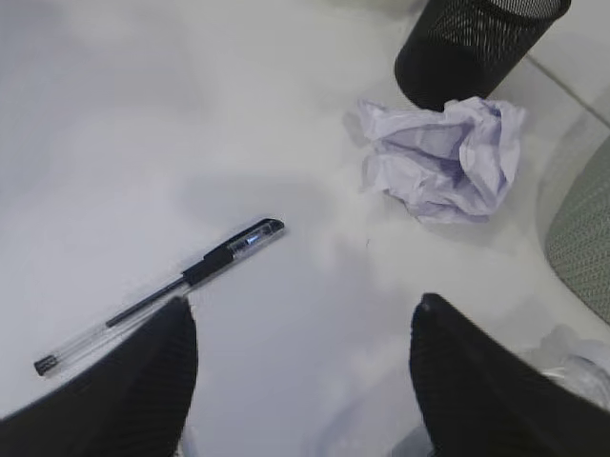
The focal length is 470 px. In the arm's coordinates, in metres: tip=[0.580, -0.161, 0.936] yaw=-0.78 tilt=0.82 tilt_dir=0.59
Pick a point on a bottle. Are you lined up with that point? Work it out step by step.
Bottle: pixel (572, 353)
Going straight down, the gripper lands at: (241, 354)
Gap right in the picture ~ 0.195 m
Gap up in the picture ~ -0.001 m
Picture right, in the arm's axes = (cos(yaw), sin(yaw)) = (cos(-0.78), sin(-0.78)) = (0.711, -0.703)
Picture up, in the arm's axes = (-sin(yaw), cos(yaw)) = (0.703, 0.711)
Move = gap right * picture right + gap up * picture up = 0.195 * (0.711, -0.703) + (-0.001) * (0.703, 0.711) = (0.138, -0.138) m
New position = tip + move = (0.580, -0.161) + (0.138, -0.138) = (0.718, -0.299) m
Length of the move = sqrt(0.138**2 + (-0.138)**2) = 0.195 m
Lined up (within 0.02 m)? 0.195 >= 0.02, so no
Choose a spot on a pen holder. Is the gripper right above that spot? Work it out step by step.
Pen holder: pixel (477, 43)
Going straight down, the gripper lands at: (241, 354)
Gap right in the picture ~ 0.141 m
Gap up in the picture ~ 0.192 m
Picture right, in the arm's axes = (cos(yaw), sin(yaw)) = (cos(-0.78), sin(-0.78)) = (0.711, -0.703)
Picture up, in the arm's axes = (-sin(yaw), cos(yaw)) = (0.703, 0.711)
Move = gap right * picture right + gap up * picture up = 0.141 * (0.711, -0.703) + 0.192 * (0.703, 0.711) = (0.235, 0.037) m
New position = tip + move = (0.580, -0.161) + (0.235, 0.037) = (0.815, -0.124) m
Length of the move = sqrt(0.235**2 + 0.037**2) = 0.238 m
Lined up (within 0.02 m)? 0.238 >= 0.02, so no
